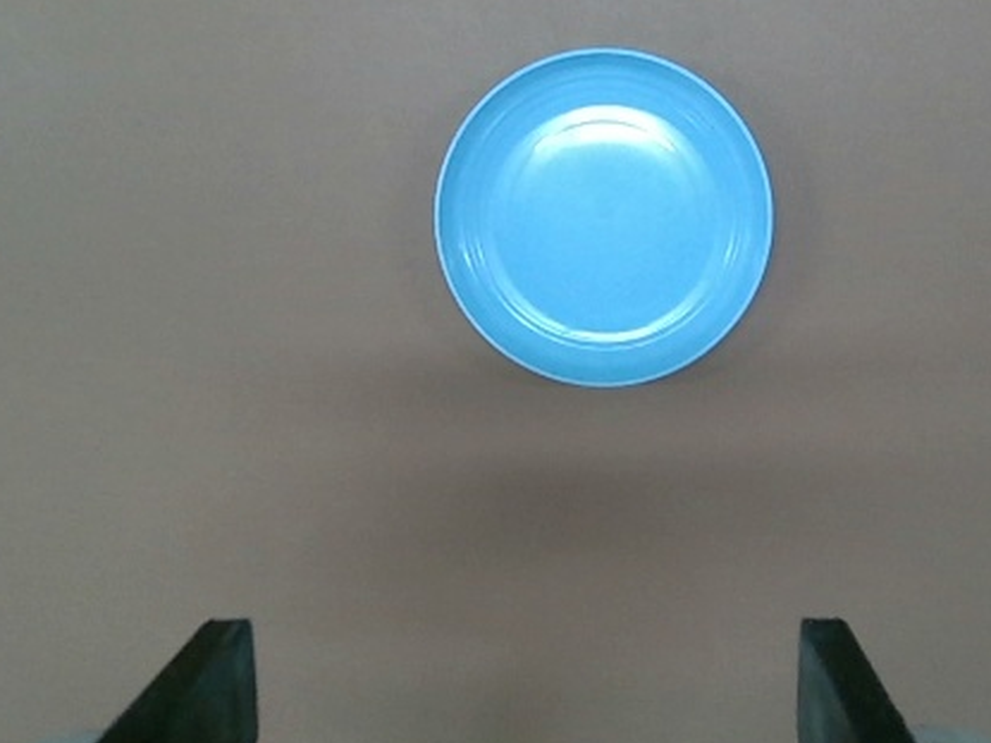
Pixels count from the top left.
Query: width of the blue plate? Roughly is fine.
Result: 199 mm
